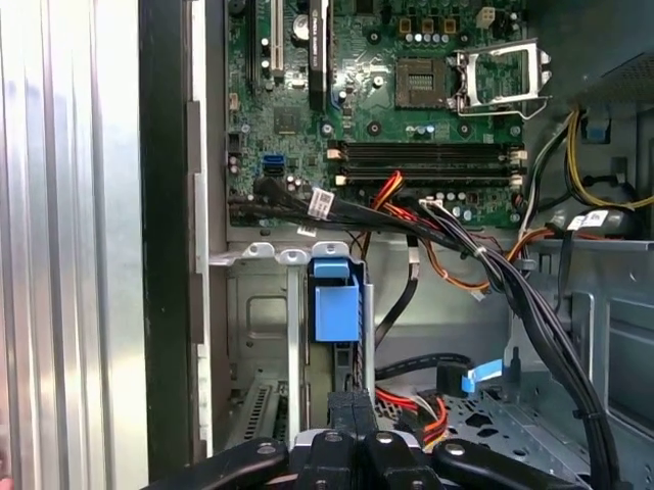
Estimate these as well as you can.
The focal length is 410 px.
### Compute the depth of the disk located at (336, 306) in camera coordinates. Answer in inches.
approximately 7.6 in

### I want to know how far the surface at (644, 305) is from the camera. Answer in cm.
approximately 21.3 cm

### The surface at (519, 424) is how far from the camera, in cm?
approximately 29.4 cm

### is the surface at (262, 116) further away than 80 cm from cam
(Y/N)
N

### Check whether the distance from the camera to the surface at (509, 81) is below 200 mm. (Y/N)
N

